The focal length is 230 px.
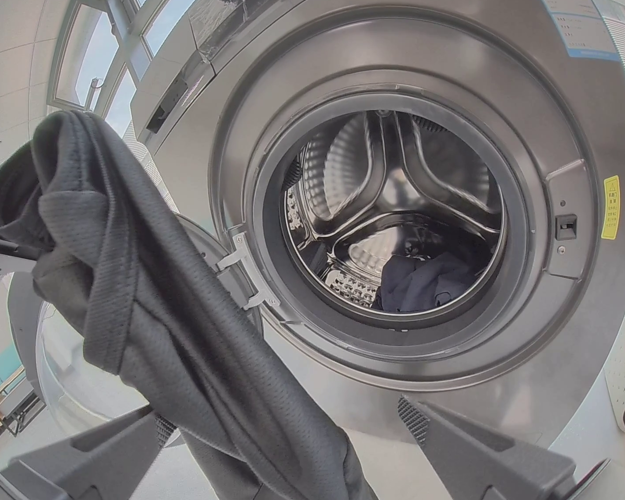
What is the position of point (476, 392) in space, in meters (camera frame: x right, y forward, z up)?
(0.240, 0.248, -0.191)

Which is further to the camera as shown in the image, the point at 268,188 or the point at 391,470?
the point at 391,470

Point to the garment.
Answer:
(170, 315)

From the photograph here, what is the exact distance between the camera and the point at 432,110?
0.527 ft

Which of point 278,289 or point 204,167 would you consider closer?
point 204,167

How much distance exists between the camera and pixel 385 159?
0.45m

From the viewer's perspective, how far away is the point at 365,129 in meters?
0.46

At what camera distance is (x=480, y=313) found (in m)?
0.22

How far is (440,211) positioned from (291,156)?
35.2 centimetres

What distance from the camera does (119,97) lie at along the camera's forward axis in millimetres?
1271

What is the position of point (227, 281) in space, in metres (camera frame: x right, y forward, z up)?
(-0.119, 0.305, -0.042)

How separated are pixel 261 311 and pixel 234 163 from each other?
240 millimetres

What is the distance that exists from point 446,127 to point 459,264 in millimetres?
274

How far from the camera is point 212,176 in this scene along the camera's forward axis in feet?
0.95

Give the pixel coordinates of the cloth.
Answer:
(276,410)

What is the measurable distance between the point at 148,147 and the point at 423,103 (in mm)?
398

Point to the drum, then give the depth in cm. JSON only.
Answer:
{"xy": [427, 284], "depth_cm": 35.8}

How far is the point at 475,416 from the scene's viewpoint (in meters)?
0.27

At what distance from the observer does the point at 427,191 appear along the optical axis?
439 millimetres

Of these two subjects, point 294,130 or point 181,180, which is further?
point 181,180
